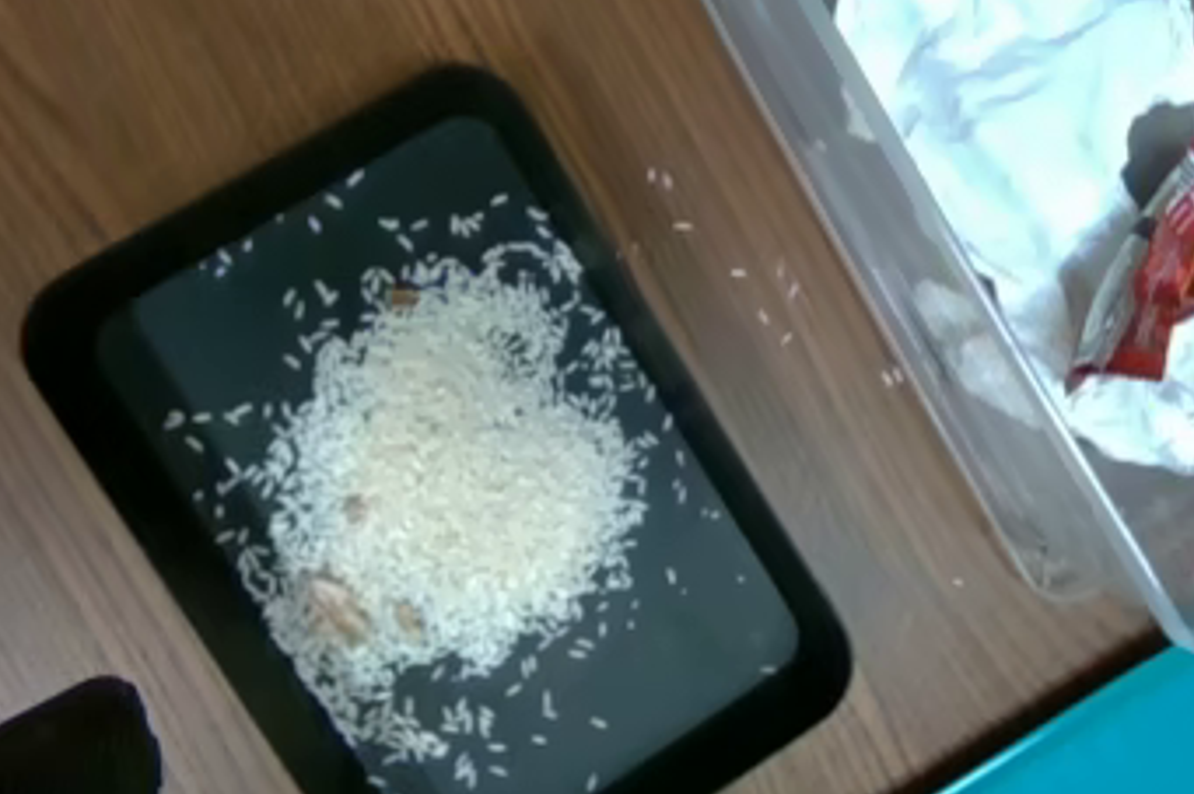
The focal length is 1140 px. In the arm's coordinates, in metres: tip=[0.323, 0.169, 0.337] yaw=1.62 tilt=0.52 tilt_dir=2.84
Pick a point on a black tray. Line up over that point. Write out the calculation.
Black tray: at (159, 334)
Going straight down, the gripper lands at: (528, 462)
Gap right in the picture ≈ -0.132 m
Gap up in the picture ≈ 0.048 m
Picture right, in the arm's axes = (cos(yaw), sin(yaw)) = (cos(1.62), sin(1.62)) = (-0.049, 0.999)
Picture up, in the arm's axes = (-sin(yaw), cos(yaw)) = (-0.999, -0.049)
Move = gap right × picture right + gap up × picture up = -0.132 × (-0.049, 0.999) + 0.048 × (-0.999, -0.049) = (-0.041, -0.134) m
Goal = tip + move = (0.323, 0.169) + (-0.041, -0.134) = (0.282, 0.035) m
Distance to move = √((-0.041)² + (-0.134)²) = 0.140 m
Already lined up (within 0.02 m)? 0.140 ≥ 0.02, so no
